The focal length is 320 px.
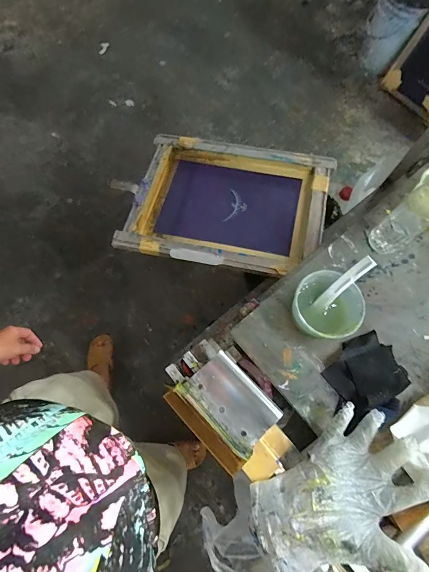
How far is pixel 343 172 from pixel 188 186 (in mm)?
1197

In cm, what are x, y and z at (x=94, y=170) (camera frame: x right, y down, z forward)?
(-66.2, -64.0, 177.4)

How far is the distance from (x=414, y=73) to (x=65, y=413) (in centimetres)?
238.2

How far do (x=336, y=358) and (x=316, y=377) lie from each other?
51 millimetres

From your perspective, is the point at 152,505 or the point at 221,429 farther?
the point at 221,429

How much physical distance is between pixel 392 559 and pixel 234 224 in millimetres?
681

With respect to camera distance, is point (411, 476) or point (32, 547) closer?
point (32, 547)

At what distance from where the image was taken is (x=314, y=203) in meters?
0.81

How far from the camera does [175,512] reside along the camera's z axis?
599 mm

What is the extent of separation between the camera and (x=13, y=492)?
26.6 centimetres

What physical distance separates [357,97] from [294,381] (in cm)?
204.2

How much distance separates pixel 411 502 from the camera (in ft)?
1.46

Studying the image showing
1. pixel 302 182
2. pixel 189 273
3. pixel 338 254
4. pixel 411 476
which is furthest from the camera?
pixel 189 273

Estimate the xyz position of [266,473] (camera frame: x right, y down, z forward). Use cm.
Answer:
(7.8, 28.5, 48.6)

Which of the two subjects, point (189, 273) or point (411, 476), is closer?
point (411, 476)

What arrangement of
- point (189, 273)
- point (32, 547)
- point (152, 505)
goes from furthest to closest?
1. point (189, 273)
2. point (152, 505)
3. point (32, 547)

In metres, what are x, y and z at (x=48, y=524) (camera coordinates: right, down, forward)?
(-0.136, 0.194, 0.261)

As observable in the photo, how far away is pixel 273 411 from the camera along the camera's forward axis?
1.625 ft

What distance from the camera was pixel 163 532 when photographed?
21.32 inches

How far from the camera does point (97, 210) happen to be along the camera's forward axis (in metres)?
1.63

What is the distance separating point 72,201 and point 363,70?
74.16 inches

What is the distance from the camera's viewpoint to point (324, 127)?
1.91m

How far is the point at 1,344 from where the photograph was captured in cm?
60.8
